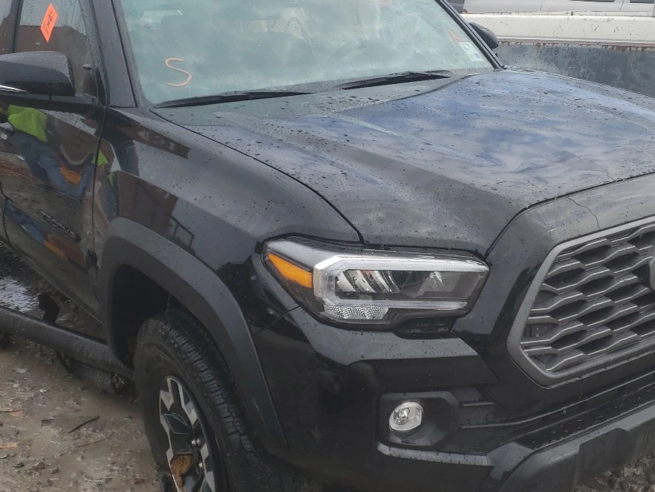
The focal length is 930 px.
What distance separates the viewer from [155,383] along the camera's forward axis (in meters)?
2.97

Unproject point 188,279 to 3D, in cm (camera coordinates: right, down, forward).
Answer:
(-38, 9, 258)

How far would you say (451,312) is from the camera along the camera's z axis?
2.28 meters

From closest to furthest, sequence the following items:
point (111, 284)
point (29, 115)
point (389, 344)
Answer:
point (389, 344), point (111, 284), point (29, 115)

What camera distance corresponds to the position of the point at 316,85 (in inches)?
132

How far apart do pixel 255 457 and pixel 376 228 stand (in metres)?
0.75

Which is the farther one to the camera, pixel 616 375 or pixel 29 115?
pixel 29 115

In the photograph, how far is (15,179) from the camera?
386 centimetres

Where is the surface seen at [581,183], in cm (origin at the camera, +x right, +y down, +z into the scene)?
(68, -17, 247)

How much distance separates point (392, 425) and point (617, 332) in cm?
66

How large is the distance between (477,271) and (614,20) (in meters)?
4.62

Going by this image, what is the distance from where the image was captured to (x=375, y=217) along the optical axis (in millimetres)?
2352

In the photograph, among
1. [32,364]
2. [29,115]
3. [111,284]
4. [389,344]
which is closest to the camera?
[389,344]

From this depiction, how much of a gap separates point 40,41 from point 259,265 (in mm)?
1810

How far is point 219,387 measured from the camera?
8.60 feet

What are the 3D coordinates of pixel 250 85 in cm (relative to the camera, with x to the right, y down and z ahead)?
(-26, -55, 327)

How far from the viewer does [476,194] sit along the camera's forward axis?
2.41 m

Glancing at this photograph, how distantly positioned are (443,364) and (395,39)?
186 cm

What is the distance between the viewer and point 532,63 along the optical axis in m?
6.85

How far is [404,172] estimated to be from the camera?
2.54 metres

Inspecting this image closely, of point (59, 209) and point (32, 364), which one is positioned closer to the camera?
point (59, 209)

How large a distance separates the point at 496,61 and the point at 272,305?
81.9 inches

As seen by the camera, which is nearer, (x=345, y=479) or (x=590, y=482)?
(x=345, y=479)
